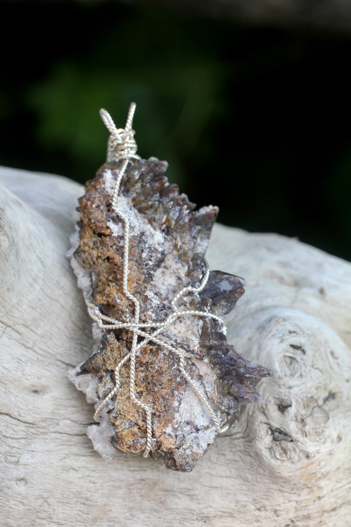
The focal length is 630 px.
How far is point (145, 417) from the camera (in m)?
0.10
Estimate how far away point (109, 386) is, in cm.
10.2
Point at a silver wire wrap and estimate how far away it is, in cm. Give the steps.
Location: (135, 327)
Endpoints: (103, 110), (148, 453)
Span in the image = √((148 − 103)² + (453 − 110)²) = 346 px
Physical span ≈ 5.8 cm
Distance from the camera = focal length × physical span / span in the image = 630 × 5.8 / 346 = 10.6 cm
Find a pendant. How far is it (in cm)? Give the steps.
Location: (156, 314)
Endpoints: (132, 103), (182, 469)
Span in the image = √((182 − 132)² + (469 − 103)²) = 369 px
Physical span ≈ 6.2 cm
Distance from the camera = focal length × physical span / span in the image = 630 × 6.2 / 369 = 10.6 cm
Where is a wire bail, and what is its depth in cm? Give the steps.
Location: (120, 137)
Endpoints: (103, 108), (123, 159)
Span in the image = √((123 − 103)² + (159 − 108)²) = 55 px
Physical span ≈ 1.0 cm
Distance from the camera = focal length × physical span / span in the image = 630 × 1.0 / 55 = 11.5 cm
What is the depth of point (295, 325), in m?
0.11
